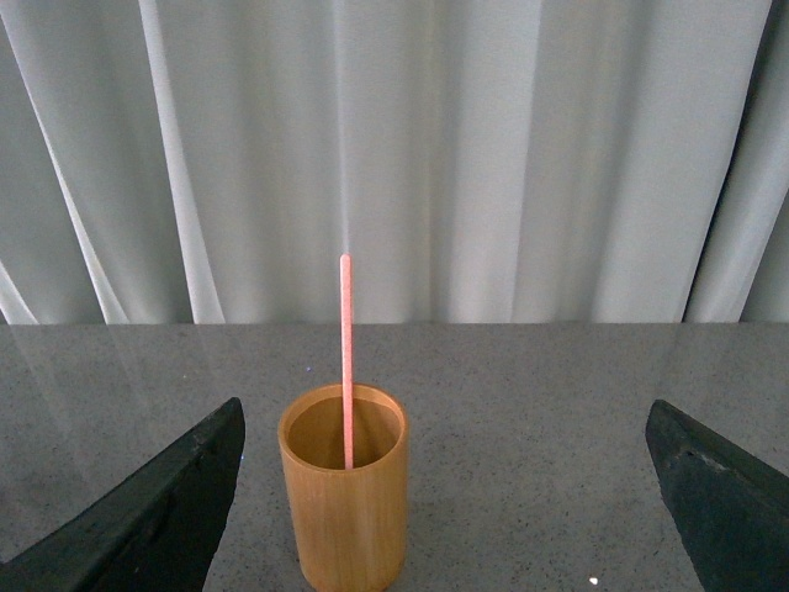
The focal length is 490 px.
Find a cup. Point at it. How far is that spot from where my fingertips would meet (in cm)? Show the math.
Where the fingertips would meet: pixel (433, 412), depth ≈ 10.0 cm
Cup: pixel (349, 514), depth ≈ 29.5 cm
Ahead = object depth − fingertip depth = 29.5 − 10.0 = 19.5 cm
Right of the fingertips ≈ -3.5 cm
Down from the fingertips ≈ 10.6 cm
Straight-line distance = √(ahead² + right² + down²) = √(19.5² + (-3.5)² + 10.6²) = 22.5 cm
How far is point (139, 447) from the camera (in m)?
0.472
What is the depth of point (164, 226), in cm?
62.3
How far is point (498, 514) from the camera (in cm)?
40.0
